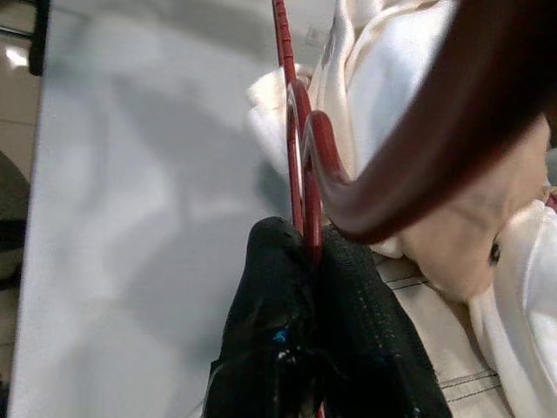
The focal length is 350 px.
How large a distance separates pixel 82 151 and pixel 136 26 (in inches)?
5.63

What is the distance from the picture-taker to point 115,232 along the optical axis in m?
0.227

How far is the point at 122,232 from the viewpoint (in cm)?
22.9

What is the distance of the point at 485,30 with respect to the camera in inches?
1.56

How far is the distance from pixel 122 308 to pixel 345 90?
0.175m

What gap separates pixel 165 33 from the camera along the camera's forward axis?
0.321m

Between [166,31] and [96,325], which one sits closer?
[96,325]

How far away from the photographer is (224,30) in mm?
356

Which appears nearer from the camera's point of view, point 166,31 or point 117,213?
point 117,213

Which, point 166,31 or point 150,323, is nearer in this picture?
point 150,323

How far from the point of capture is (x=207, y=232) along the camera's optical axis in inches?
9.99

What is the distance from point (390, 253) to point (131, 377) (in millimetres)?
160

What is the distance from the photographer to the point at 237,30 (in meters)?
0.364

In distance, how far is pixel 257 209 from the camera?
275 mm

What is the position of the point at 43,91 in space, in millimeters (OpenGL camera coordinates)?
(-166, 82, -243)

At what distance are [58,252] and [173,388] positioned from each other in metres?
0.105

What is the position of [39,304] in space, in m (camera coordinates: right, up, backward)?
(-0.132, -0.053, -0.192)

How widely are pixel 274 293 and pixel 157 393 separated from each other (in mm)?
177

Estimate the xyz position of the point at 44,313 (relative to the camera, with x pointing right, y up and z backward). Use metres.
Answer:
(-0.129, -0.058, -0.191)

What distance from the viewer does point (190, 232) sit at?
0.816 ft

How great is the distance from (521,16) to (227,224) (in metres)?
0.236
